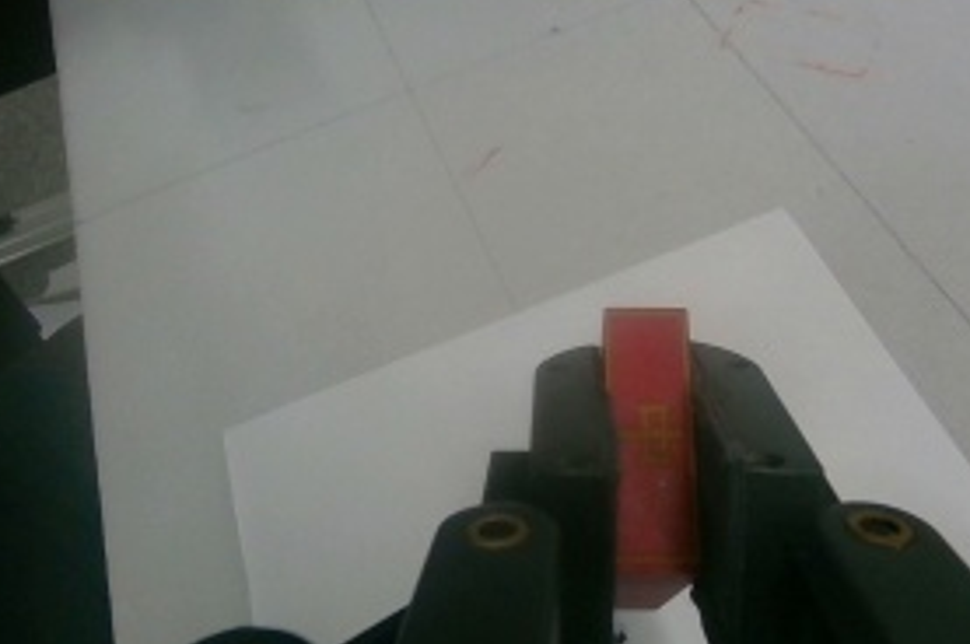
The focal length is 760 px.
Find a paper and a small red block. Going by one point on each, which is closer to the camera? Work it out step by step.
Paper: pixel (362, 456), depth ≈ 17.4 cm
Small red block: pixel (646, 456), depth ≈ 9.2 cm
Comparison: 9.2 < 17.4
Closer to the camera: small red block
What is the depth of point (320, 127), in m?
0.228
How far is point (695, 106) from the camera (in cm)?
21.4
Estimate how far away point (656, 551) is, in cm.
8.7
